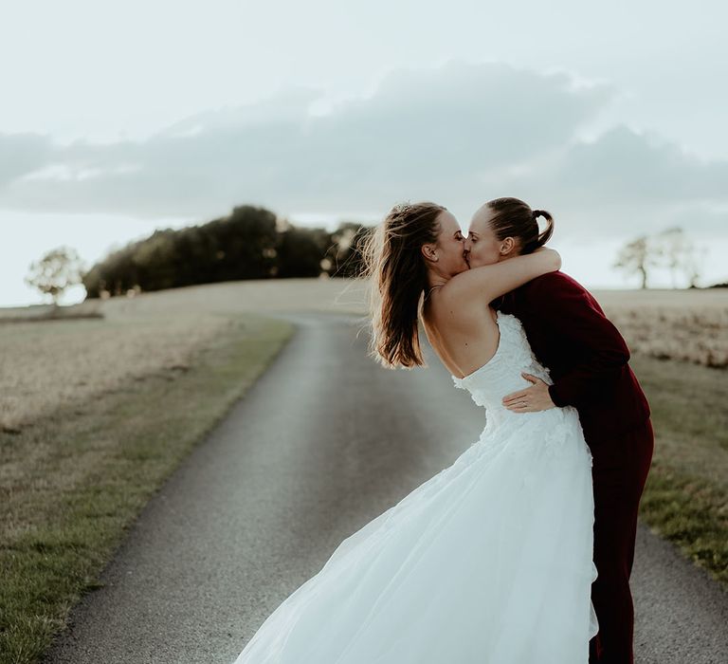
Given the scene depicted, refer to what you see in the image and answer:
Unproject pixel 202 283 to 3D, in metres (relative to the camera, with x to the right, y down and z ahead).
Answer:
(-17.30, -5.22, 75.69)

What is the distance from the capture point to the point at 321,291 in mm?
61844

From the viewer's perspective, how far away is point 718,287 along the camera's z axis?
2144 inches

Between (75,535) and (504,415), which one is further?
(75,535)

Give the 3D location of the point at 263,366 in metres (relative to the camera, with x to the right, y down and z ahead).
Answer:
(-2.40, 0.82, 16.83)

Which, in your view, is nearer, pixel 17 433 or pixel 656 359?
pixel 17 433

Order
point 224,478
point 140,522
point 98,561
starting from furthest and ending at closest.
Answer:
point 224,478 → point 140,522 → point 98,561

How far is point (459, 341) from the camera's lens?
335cm

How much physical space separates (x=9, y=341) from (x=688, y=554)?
28516 millimetres

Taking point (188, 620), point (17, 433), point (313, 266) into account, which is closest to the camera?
point (188, 620)

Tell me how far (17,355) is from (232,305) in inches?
1354

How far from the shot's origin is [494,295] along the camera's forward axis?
10.5 ft

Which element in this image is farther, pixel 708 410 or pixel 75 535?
pixel 708 410

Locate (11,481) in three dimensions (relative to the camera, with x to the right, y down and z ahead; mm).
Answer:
(-3645, 1545, 7320)

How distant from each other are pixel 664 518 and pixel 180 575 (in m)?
4.01

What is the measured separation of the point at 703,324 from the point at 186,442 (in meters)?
20.4

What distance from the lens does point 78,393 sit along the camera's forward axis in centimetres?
1288

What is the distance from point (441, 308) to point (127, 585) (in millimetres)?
3056

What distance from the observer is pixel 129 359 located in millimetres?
18500

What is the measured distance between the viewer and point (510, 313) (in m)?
3.37

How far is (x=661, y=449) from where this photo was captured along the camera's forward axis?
28.1ft

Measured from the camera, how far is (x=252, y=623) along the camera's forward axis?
423 centimetres

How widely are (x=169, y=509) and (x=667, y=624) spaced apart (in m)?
4.24
